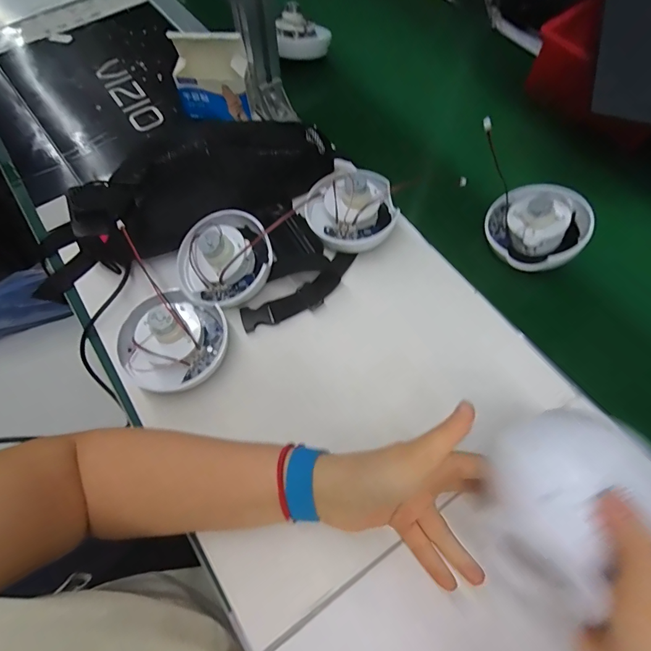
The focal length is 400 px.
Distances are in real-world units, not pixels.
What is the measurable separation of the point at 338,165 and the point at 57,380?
0.61m

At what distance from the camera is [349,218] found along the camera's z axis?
444mm

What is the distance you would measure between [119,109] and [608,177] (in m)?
0.72

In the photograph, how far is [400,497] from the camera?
0.891 feet

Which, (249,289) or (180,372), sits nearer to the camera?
(180,372)

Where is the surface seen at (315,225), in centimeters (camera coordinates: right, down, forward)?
(-1.1, -12.0, 48.0)

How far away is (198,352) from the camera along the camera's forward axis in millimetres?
394

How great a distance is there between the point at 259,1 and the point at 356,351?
0.41 m

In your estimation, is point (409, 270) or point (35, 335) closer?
point (409, 270)

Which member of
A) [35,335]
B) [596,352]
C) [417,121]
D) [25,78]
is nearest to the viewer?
[596,352]

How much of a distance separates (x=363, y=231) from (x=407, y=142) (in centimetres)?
69.9

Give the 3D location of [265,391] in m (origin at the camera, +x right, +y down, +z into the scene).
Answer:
(-0.065, 0.071, 0.437)

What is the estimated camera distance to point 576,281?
584 millimetres

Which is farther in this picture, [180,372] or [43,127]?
[43,127]

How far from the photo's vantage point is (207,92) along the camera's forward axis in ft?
1.77

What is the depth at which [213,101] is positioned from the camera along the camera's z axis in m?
0.55

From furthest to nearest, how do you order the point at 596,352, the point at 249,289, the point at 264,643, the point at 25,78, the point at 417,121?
1. the point at 417,121
2. the point at 25,78
3. the point at 596,352
4. the point at 249,289
5. the point at 264,643

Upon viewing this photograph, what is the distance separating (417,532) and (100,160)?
0.61 meters

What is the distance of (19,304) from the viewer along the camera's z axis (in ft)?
2.16

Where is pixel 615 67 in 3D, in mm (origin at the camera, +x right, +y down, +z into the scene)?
(446, -397, 619)

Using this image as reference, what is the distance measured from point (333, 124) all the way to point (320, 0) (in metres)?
0.25

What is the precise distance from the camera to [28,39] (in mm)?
676

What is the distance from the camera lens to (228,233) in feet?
1.40
